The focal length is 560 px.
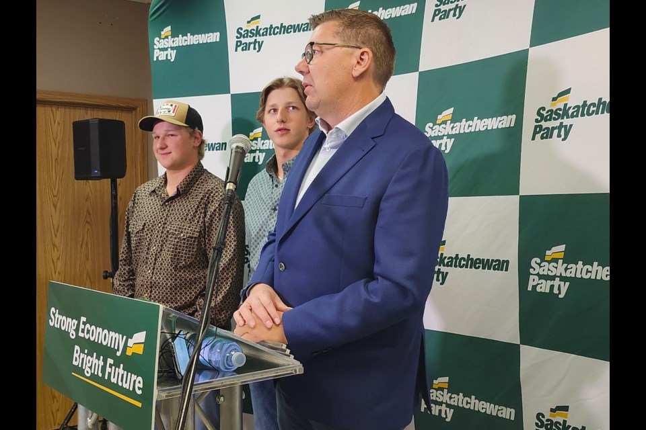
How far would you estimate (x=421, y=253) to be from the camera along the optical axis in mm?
1300

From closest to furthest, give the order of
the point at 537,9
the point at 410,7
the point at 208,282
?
1. the point at 208,282
2. the point at 537,9
3. the point at 410,7

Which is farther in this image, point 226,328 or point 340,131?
point 226,328

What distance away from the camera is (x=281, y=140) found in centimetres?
255

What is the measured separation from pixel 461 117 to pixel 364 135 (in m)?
0.92

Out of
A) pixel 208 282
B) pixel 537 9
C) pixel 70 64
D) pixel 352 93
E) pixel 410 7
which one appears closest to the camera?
pixel 208 282

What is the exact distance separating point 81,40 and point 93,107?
50 cm

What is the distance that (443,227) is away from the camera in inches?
54.6

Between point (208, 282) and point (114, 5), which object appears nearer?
point (208, 282)

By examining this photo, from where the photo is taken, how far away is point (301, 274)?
1446mm

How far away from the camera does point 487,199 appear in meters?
2.18

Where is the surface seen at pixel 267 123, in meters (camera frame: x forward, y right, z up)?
(2.63, -0.26, 0.43)

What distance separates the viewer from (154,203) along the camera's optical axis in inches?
104

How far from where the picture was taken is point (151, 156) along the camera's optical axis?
4652 mm

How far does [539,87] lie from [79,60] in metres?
3.51

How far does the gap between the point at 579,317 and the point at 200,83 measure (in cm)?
234

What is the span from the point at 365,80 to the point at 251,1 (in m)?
1.77

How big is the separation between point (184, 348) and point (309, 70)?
0.80 m

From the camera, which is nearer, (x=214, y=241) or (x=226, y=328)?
(x=214, y=241)

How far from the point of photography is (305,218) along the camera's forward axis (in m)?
1.45

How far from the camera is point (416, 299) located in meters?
1.30

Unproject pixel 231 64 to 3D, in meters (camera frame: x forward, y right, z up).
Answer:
(3.13, -0.51, 0.84)

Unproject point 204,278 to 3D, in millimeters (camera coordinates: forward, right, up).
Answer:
(2484, -522, -280)
